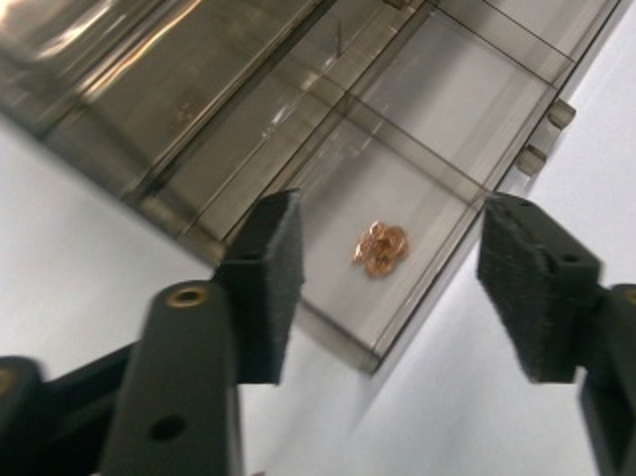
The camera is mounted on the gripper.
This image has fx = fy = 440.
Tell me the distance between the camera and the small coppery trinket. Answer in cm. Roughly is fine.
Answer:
17 centimeters
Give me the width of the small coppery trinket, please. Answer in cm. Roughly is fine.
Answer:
2 centimeters
